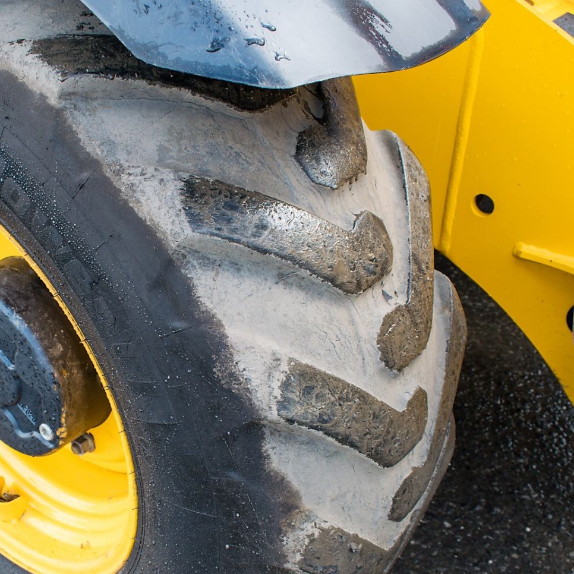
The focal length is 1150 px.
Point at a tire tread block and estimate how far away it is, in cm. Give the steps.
Position in the image: (290, 234)
Endpoints: (183, 197), (391, 266)
Apparent span = sqrt((391 - 183)^2 + (266 - 197)^2) = 219 px
Actual span: about 21.8 cm
Depth = focal length * actual span / apparent span = 1150 * 21.8 / 219 = 114.5 cm
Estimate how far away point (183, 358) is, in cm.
117.7
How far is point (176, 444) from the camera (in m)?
1.227
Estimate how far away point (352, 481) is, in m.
1.243
